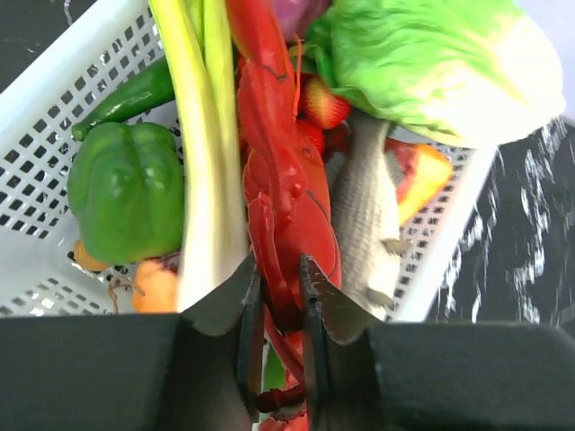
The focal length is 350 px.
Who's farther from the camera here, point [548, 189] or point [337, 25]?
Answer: point [548, 189]
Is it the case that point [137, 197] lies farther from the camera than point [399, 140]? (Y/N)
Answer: N
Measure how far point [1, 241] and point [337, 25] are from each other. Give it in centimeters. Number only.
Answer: 24.7
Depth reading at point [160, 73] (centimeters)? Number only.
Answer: 21.6
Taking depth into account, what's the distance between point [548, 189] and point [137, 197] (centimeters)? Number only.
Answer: 49.6
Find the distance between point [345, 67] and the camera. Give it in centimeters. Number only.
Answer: 21.1
